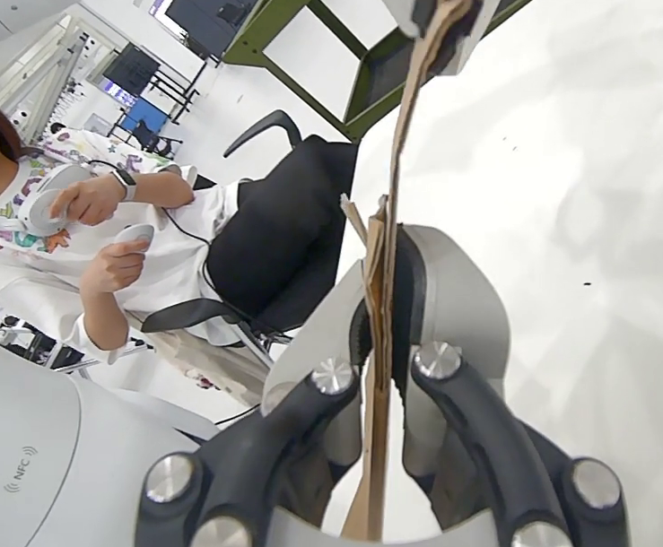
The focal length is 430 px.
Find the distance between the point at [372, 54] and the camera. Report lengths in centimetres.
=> 104.9 centimetres
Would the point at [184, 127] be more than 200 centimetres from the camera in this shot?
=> yes
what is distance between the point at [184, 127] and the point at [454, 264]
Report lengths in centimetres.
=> 503.6 centimetres
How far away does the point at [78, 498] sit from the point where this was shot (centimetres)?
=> 42.7 centimetres
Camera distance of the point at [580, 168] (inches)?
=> 11.5 inches
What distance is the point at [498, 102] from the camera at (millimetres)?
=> 397 millimetres
